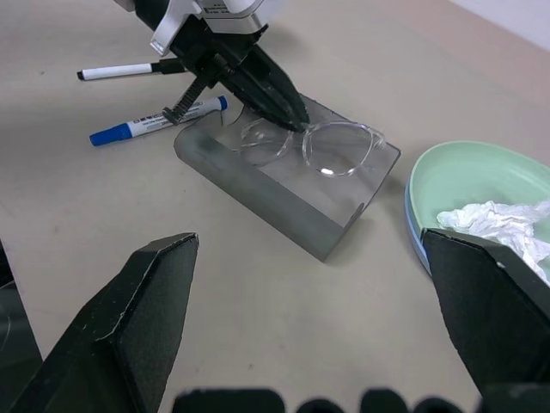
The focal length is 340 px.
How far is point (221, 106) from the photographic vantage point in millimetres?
300

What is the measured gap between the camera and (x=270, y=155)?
0.267 metres

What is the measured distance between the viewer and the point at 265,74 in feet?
0.792

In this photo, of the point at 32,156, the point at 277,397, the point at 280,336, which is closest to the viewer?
the point at 277,397

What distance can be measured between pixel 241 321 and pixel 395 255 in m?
0.118

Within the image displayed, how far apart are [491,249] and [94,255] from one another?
212mm

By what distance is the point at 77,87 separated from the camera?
0.966ft

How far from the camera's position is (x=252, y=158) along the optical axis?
263mm

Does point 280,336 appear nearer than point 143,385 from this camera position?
No

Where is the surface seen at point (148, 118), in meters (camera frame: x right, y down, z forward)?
(-0.101, -0.074, 0.279)

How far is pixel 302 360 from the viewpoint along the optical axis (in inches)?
7.48

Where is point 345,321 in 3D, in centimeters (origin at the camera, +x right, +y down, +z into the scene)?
(4.5, 7.0, 20.7)

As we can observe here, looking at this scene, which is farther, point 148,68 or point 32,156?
point 148,68

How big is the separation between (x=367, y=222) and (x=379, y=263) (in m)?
0.033

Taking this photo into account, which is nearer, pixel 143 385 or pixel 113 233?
pixel 143 385

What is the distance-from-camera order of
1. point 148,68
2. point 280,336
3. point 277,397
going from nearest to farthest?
point 277,397, point 280,336, point 148,68

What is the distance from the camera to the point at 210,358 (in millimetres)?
185

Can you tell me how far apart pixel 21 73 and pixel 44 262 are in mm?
195

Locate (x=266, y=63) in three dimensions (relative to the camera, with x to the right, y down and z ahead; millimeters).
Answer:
(-3, -103, 241)

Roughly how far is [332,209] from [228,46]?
129 millimetres

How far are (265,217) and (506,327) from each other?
178 mm

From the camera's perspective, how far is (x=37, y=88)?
11.35 inches

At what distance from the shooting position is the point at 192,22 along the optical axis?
0.205m
